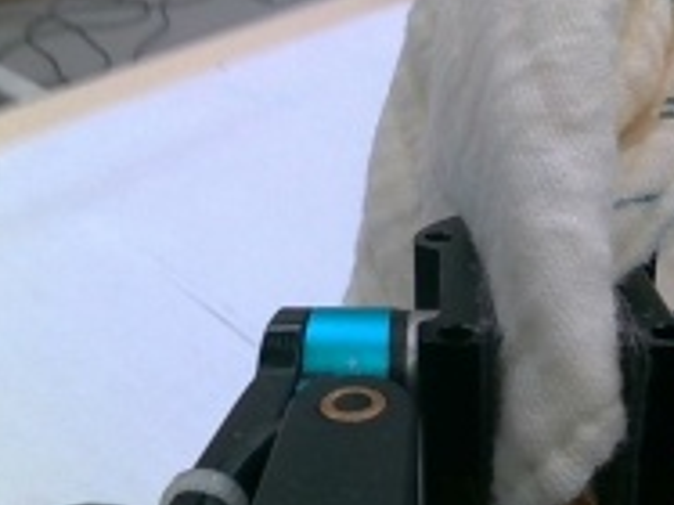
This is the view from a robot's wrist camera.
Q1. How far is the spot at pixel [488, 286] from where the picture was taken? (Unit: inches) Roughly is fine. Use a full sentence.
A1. In this image, the depth of the spot at pixel [488, 286] is roughly 4 in.

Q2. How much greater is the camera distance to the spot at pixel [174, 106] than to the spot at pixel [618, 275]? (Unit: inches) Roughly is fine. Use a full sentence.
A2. The spot at pixel [174, 106] is farther from the camera than the spot at pixel [618, 275] by 14 in.

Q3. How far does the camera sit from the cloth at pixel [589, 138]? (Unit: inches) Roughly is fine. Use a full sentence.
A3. The depth at the cloth at pixel [589, 138] is 3 in.

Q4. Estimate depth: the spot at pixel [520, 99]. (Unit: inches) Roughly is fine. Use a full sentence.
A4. The spot at pixel [520, 99] sits 4 in from the camera.

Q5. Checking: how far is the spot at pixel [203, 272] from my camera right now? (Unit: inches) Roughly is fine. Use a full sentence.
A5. In camera coordinates, the spot at pixel [203, 272] has a depth of 13 in.

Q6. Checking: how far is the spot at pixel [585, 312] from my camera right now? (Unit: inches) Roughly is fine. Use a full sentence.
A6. The spot at pixel [585, 312] lies at roughly 3 in from the camera.

